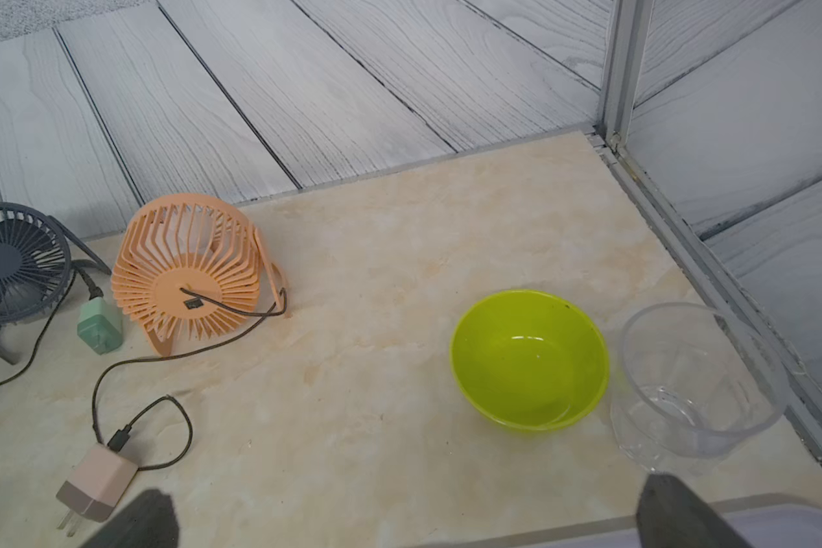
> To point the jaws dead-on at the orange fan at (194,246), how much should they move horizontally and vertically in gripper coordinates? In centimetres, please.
To line the gripper up with the orange fan at (194,246) in its own frame, it should move 16.9 centimetres to the left and 8.1 centimetres down.
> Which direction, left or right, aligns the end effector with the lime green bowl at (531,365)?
Right for the lime green bowl at (531,365).
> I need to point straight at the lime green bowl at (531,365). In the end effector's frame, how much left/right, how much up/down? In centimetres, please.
The gripper should go 11.5 centimetres to the right and 15.0 centimetres down.
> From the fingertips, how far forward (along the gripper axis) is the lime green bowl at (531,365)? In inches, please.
Close to 8.5 inches.
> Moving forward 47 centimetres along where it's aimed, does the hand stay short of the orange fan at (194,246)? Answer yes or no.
No
